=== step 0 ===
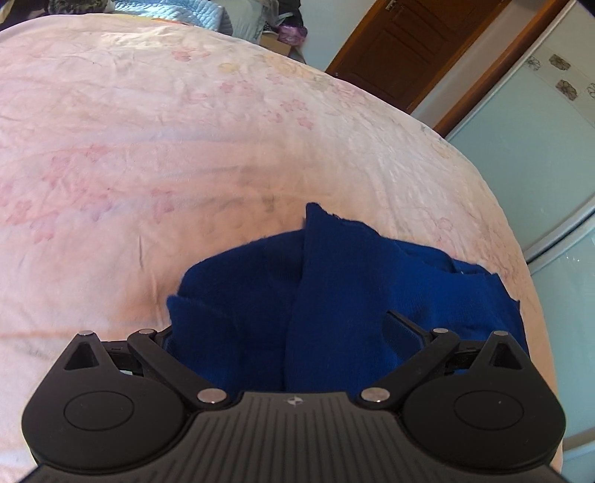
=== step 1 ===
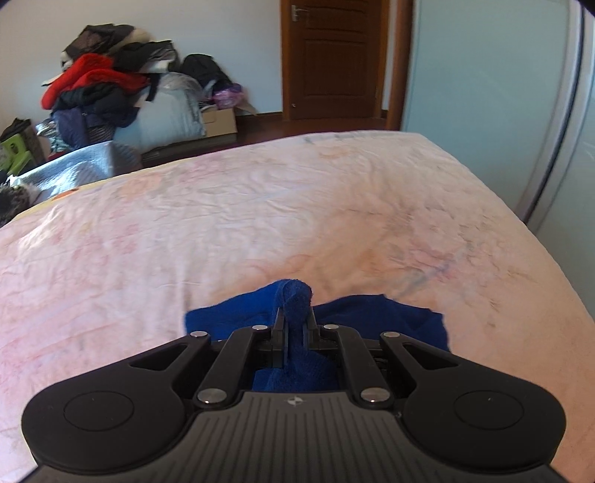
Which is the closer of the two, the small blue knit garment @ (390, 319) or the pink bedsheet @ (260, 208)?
small blue knit garment
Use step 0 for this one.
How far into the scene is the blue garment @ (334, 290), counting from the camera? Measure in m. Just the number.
0.166
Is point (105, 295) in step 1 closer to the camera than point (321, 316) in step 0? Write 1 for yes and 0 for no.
0
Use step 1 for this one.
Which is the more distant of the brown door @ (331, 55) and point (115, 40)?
brown door @ (331, 55)
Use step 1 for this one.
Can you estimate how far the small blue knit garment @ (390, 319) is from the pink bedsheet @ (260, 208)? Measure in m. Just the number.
0.244
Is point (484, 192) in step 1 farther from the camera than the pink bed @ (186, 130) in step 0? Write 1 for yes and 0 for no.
1
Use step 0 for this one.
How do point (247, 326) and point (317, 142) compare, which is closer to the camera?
point (247, 326)
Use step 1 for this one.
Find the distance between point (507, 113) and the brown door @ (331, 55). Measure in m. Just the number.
1.728
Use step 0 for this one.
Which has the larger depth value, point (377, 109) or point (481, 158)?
point (481, 158)
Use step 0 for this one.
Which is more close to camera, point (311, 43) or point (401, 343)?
point (401, 343)
